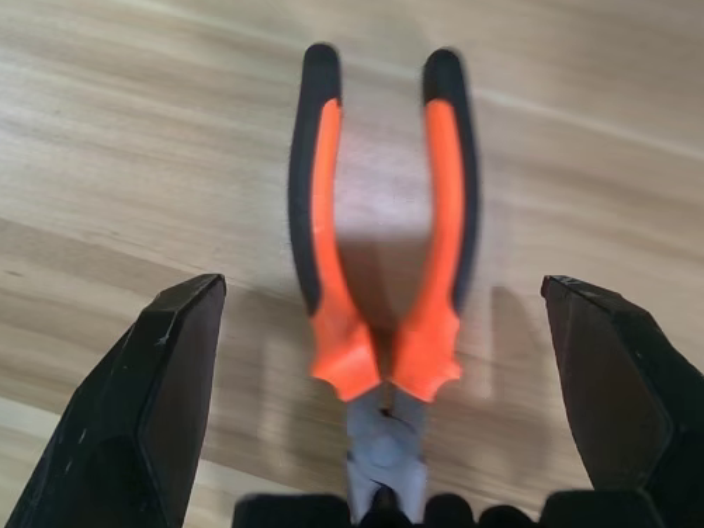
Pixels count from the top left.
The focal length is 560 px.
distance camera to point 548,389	17.2 cm
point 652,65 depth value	17.3 cm
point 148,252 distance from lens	17.8 cm
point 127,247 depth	17.9 cm
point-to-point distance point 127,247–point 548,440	14.6 cm
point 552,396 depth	17.2 cm
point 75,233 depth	18.0 cm
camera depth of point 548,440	17.2 cm
